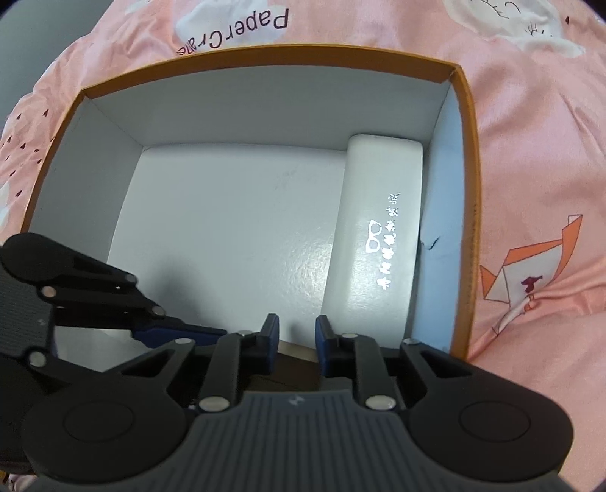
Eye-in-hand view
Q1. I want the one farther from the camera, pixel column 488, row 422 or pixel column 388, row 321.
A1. pixel column 388, row 321

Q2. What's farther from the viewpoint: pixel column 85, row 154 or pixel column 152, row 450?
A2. pixel column 85, row 154

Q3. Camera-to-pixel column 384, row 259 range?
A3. 180 mm

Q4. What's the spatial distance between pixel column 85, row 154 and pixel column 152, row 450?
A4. 269 mm

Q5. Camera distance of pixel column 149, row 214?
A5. 257 mm

